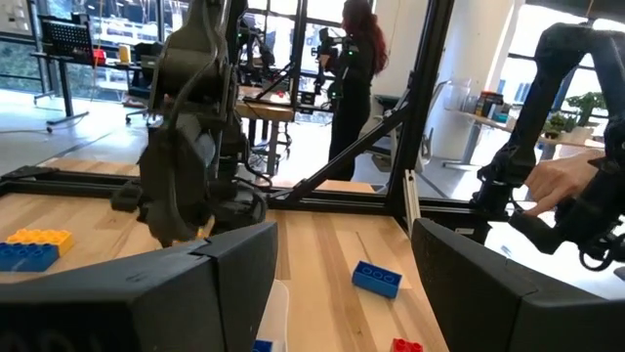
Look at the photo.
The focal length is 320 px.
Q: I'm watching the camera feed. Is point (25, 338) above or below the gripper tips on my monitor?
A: In the frame, point (25, 338) is below the gripper tips.
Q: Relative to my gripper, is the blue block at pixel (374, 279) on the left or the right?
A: The blue block at pixel (374, 279)? right.
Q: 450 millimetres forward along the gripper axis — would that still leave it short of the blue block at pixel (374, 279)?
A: No
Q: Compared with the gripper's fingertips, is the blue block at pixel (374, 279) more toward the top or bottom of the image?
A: The blue block at pixel (374, 279) is nearer the bottom of the image than the gripper's fingertips.
